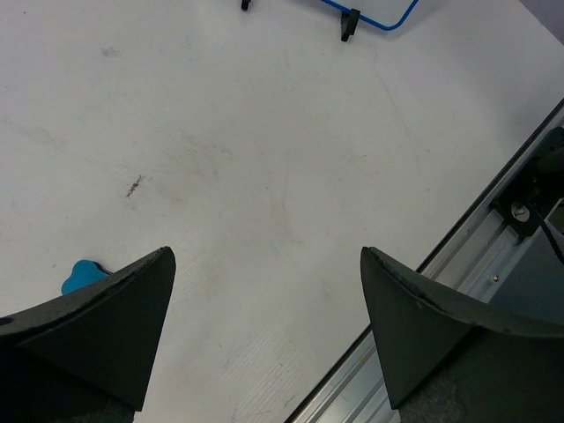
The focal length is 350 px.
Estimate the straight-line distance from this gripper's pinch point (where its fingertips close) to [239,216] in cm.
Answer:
24.6

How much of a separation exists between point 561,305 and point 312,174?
37.9cm

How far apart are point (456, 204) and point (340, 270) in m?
0.195

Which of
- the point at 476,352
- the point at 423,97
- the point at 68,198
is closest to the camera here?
the point at 476,352

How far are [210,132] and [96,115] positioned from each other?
12.6 cm

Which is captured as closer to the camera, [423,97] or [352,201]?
[352,201]

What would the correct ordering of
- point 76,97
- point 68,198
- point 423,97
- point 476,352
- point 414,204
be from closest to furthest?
point 476,352 → point 68,198 → point 76,97 → point 414,204 → point 423,97

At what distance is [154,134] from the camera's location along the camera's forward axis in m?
0.393

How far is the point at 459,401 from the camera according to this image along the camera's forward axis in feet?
0.230

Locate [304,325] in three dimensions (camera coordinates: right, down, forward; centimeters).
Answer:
(2.6, 12.0, 37.6)

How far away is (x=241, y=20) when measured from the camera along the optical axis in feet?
1.509

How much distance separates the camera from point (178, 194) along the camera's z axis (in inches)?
15.03

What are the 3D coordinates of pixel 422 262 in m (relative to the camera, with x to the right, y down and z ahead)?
(0.176, 0.058, 0.428)

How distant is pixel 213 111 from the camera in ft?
1.367

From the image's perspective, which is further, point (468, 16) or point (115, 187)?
point (468, 16)

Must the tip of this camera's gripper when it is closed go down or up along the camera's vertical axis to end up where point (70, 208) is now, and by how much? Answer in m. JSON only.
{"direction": "up", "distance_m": 0.024}

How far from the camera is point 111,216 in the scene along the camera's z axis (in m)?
0.360

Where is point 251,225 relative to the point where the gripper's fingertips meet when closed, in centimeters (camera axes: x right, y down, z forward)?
(-2.7, -0.6, 24.2)

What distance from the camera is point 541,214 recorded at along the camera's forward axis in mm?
480

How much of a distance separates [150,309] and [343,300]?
30.3 cm

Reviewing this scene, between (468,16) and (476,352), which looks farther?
(468,16)

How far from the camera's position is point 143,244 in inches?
14.17

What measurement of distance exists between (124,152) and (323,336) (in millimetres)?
297

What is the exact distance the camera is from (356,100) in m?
0.468

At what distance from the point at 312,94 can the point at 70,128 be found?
289 millimetres

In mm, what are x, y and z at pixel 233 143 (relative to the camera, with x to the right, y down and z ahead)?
(-55, -86, 412)

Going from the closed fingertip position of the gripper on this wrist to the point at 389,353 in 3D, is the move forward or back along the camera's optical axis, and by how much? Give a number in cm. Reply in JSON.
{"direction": "back", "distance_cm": 3.7}
